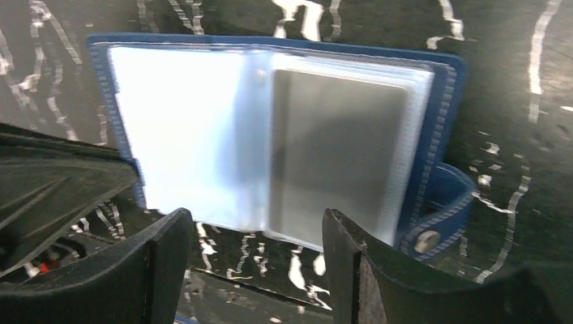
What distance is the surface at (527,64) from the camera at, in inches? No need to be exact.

Around 5 in.

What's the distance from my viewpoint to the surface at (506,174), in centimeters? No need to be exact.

14 cm, roughly.

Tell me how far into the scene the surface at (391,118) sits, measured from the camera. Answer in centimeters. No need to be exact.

Somewhere near 13 cm.

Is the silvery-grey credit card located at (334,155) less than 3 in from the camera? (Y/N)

N

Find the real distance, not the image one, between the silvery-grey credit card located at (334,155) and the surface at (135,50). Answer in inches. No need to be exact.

Estimated: 4 in.

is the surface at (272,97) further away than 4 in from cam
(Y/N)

Y

